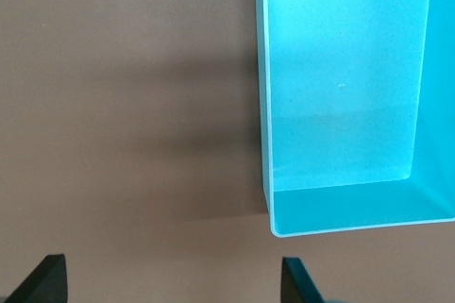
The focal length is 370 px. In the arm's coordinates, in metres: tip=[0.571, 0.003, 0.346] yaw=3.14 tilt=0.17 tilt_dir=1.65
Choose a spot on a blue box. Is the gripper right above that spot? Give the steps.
Blue box: pixel (376, 33)
Where the gripper would land: (187, 104)
Gap right in the picture ≈ 0.250 m
Gap up in the picture ≈ 0.092 m
Picture right, in the arm's axes = (cos(yaw), sin(yaw)) = (cos(3.14), sin(3.14)) = (-1.000, 0.002)
Picture up, in the arm's axes = (-sin(yaw), cos(yaw)) = (-0.002, -1.000)
Move = gap right × picture right + gap up × picture up = 0.250 × (-1.000, 0.002) + 0.092 × (-0.002, -1.000) = (-0.250, -0.091) m
New position = tip + move = (0.571, 0.003) + (-0.250, -0.091) = (0.321, -0.088) m
Distance to move = √((-0.250)² + (-0.091)²) = 0.266 m
Lined up (within 0.02 m)? 0.266 ≥ 0.02, so no
